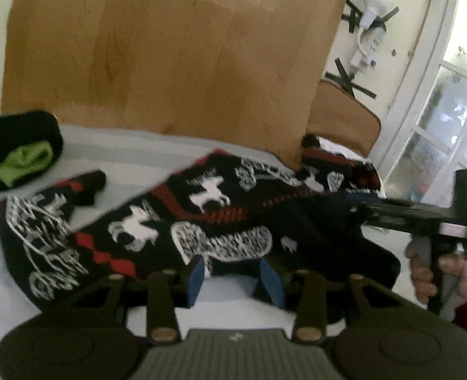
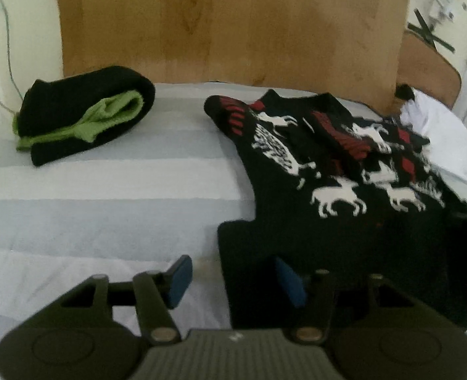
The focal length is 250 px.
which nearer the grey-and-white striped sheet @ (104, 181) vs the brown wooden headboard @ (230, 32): The grey-and-white striped sheet.
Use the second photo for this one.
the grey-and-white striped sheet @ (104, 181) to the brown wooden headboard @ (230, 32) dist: 350 mm.
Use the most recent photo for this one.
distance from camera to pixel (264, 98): 409 mm.
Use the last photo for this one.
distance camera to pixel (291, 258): 178 mm.
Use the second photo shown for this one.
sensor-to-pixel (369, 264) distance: 178 mm.
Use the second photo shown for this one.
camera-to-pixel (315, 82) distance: 479 mm.
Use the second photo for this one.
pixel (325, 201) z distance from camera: 232 mm.
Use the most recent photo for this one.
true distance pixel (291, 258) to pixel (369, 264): 71 mm.
